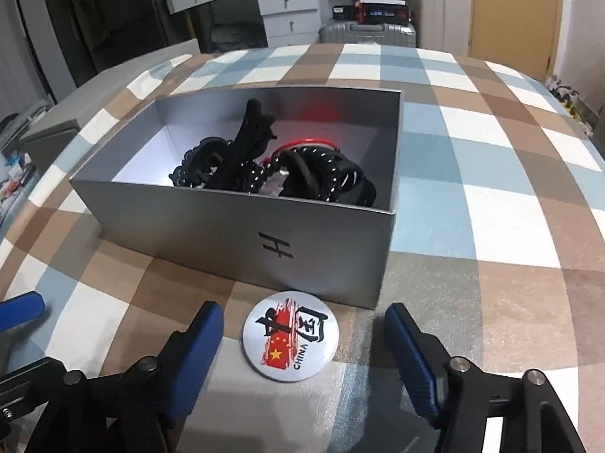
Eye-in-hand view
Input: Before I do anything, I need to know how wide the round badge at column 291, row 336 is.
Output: 1.7 inches.
